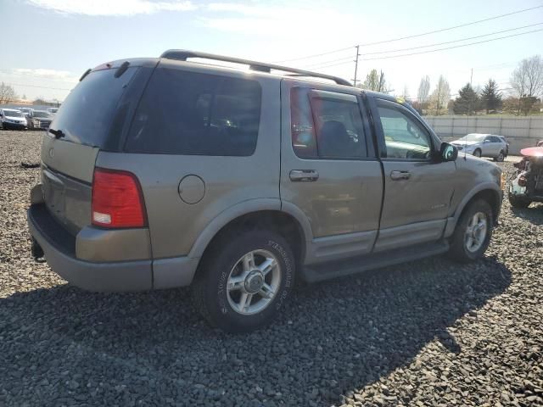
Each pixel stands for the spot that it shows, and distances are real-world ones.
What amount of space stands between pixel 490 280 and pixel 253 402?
10.9ft

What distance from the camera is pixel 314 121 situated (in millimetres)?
3381

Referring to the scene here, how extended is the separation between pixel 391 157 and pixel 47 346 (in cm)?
323

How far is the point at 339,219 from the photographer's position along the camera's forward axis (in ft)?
11.5

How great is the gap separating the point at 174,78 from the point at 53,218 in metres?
1.52

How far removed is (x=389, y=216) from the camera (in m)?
3.88

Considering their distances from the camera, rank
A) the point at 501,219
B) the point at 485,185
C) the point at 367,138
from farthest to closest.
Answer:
the point at 501,219, the point at 485,185, the point at 367,138

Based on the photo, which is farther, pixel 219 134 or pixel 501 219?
pixel 501 219

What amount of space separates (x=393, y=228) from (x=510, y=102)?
68.5 metres

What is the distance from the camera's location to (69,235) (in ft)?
9.60

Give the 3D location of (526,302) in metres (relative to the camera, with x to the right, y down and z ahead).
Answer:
(2.48, 0.96, 3.97)

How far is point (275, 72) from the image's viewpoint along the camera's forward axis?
3432mm

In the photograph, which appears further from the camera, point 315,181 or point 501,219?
point 501,219

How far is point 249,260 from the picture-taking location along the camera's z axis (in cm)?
309

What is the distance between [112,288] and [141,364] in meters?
0.55

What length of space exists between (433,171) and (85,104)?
130 inches

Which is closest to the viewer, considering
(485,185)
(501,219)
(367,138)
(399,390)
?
(399,390)

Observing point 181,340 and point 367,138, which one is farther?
point 367,138

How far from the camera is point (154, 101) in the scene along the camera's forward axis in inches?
104

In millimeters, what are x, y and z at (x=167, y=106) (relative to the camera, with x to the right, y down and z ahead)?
(-686, -641, 2688)

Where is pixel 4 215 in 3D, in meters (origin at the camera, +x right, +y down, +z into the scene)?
(-3.90, 0.18, 5.95)

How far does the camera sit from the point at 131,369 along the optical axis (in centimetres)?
264

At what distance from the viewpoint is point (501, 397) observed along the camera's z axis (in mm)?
2576
